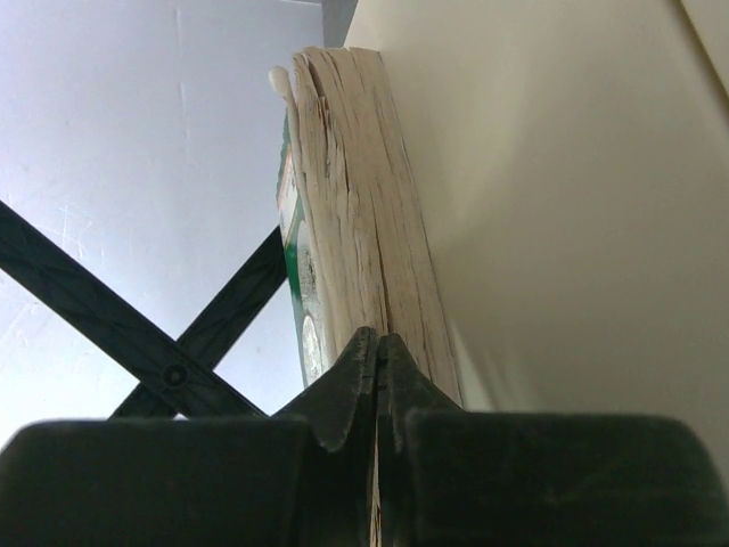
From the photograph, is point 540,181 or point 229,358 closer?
point 540,181

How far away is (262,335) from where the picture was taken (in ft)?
1.448

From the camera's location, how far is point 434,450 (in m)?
0.032

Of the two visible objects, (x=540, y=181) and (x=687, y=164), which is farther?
(x=540, y=181)

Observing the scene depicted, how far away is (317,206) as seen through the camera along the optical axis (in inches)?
6.55

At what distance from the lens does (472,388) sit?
14.8cm

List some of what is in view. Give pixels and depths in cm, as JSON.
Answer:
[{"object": "black cross-brace", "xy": [129, 331], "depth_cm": 25.9}]

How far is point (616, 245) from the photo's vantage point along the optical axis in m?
0.091

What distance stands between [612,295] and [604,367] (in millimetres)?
15

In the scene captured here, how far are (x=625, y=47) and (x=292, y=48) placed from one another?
1.312ft

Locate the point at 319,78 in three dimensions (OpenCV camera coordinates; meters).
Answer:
(-0.016, -0.071, 0.179)

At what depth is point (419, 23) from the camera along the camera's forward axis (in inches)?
6.44

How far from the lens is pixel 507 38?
11.8 centimetres

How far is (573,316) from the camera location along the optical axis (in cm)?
10.5

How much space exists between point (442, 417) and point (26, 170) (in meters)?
0.446

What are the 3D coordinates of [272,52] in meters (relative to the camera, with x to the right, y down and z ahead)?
(-0.080, -0.192, 0.432)

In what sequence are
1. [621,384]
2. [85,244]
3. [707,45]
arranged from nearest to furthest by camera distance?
[707,45]
[621,384]
[85,244]

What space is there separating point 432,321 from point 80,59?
1.252 ft
